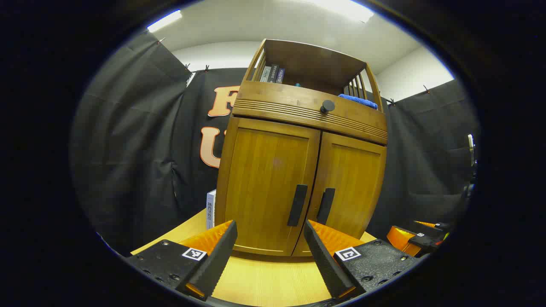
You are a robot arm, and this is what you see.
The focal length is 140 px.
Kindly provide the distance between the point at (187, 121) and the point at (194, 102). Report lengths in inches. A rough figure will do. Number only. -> 7
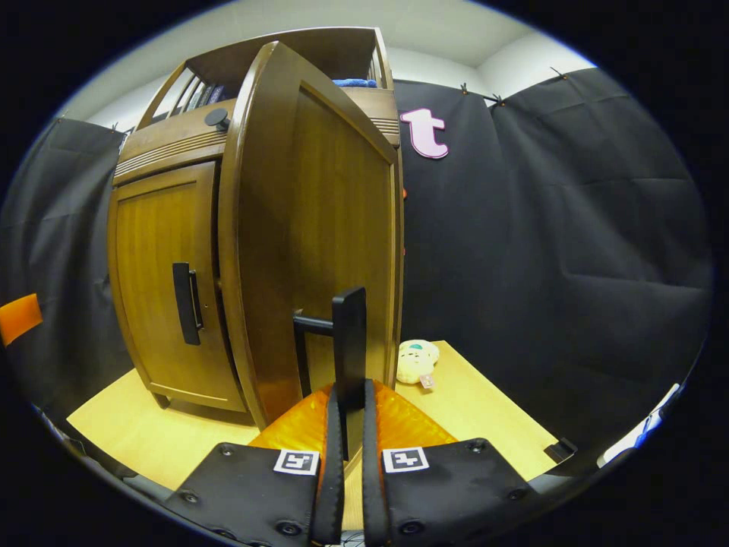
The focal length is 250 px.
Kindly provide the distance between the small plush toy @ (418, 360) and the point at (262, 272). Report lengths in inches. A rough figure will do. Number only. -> 26
